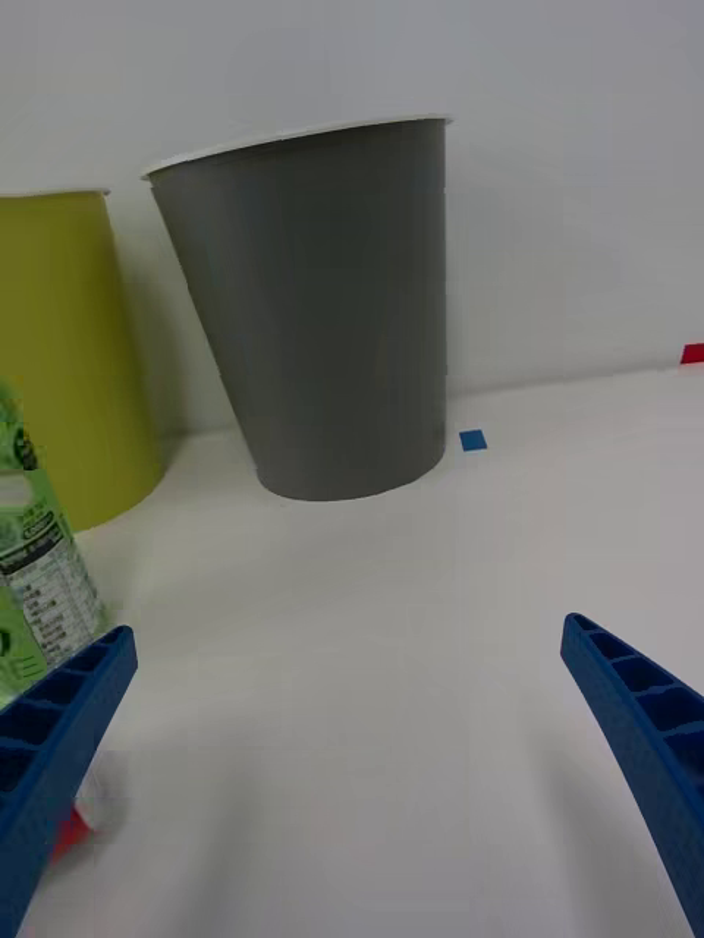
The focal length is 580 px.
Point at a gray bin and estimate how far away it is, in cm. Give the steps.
Position in the image: (321, 309)
Edge pixels: (293, 134), (356, 498)
Size in the image = √((356 - 293)² + (498 - 134)²) = 369 px
True size ≈ 22.5 cm
Distance = focal length × true size / size in the image = 580 × 22.5 / 369 = 35.4 cm
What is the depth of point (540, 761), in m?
0.21
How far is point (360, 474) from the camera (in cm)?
39.9
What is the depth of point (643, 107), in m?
0.44
